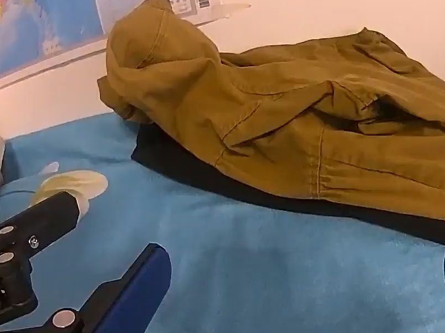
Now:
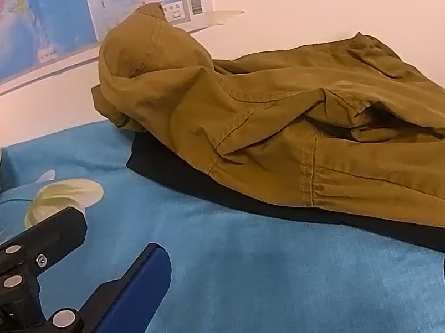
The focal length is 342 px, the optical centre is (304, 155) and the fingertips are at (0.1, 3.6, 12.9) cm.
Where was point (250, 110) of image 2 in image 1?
[258, 102]
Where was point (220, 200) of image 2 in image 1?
[226, 192]
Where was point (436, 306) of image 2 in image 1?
[441, 299]
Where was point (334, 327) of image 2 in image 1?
[340, 319]
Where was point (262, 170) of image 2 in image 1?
[269, 162]
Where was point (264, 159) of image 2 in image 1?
[271, 151]
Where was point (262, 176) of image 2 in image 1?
[269, 168]
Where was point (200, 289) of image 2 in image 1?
[204, 281]
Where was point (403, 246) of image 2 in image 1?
[408, 239]
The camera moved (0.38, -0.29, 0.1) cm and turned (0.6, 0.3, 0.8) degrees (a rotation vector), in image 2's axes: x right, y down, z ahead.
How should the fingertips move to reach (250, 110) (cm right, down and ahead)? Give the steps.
Match in image 1: (258, 102)
Lens distortion: small
Corrected for the turn = (258, 102) rotated by (-0.6, -0.3, -0.8) degrees = (256, 106)
Disparity in x = 256 - 250 = 6 px, too small to triangulate
Depth by eye ≈ 26.9 cm
Right of the camera = (x - centre x) * depth / focal length = (250 - 304) * 26.9 / 342 = -4.2 cm
Down from the camera = (y - centre y) * depth / focal length = (110 - 155) * 26.9 / 342 = -3.5 cm
From the fingertips = (right, down, depth) - fingertips = (-4.2, -3.5, 26.9) - (0.1, 3.6, 12.9) = (-4.3, -7.1, 14.0) cm
Is that point where the fingertips would close? no
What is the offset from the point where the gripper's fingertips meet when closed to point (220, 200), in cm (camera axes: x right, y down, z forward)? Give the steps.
Match in image 1: (226, 192)
Lens distortion: small
Corrected for the turn = (226, 192) rotated by (-0.6, -0.3, -0.8) degrees = (225, 197)
Disparity in x = 225 - 220 = 5 px, too small to triangulate
Depth by eye ≈ 29.8 cm
Right of the camera ≈ -7.5 cm
Down from the camera ≈ 4.1 cm
From the fingertips = (right, down, depth) - fingertips = (-7.5, 4.1, 29.8) - (0.1, 3.6, 12.9) = (-7.6, 0.5, 16.9) cm
Is that point where the fingertips would close? no
